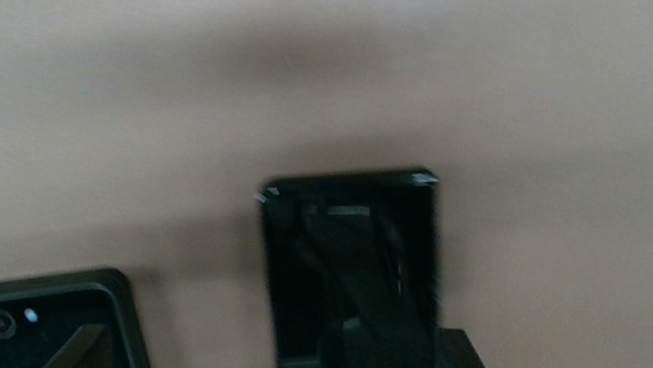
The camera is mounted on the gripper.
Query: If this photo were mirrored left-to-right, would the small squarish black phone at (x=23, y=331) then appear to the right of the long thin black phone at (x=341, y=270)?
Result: Yes.
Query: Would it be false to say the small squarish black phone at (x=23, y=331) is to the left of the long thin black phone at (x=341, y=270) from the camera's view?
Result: No.
